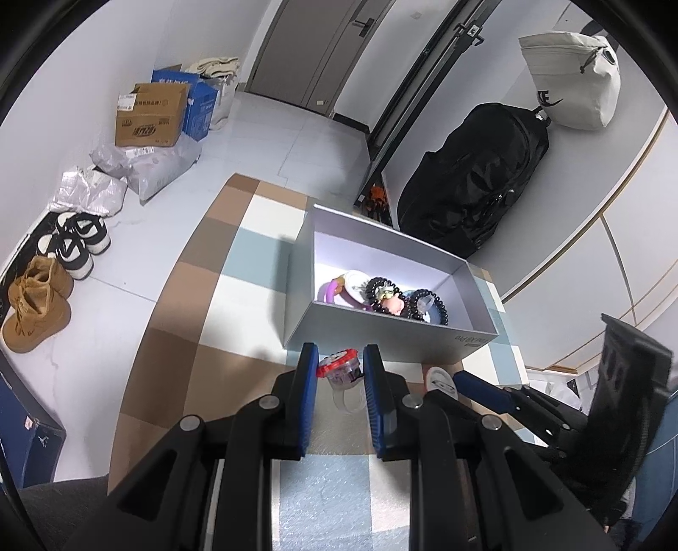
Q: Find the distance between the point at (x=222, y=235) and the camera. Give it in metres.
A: 0.22 m or so.
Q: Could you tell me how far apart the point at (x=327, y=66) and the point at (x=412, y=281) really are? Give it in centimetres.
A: About 234 cm apart.
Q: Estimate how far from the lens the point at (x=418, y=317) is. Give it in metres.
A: I'd say 0.24 m.
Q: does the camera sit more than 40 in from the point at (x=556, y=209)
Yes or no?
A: no
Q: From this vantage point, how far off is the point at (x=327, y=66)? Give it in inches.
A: About 65 in.
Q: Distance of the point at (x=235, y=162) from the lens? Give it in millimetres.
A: Its depth is about 1027 mm.
